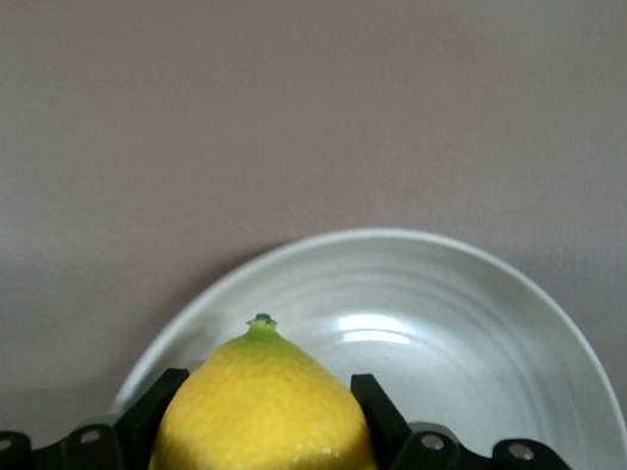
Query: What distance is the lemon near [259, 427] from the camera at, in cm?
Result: 10.9 cm
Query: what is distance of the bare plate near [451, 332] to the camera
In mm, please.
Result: 184 mm
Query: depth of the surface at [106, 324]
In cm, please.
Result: 16.6 cm
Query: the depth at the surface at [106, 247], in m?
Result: 0.168 m
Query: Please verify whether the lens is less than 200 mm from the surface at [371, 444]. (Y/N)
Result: Y
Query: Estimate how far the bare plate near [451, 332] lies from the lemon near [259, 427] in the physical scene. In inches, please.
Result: 4.0 in
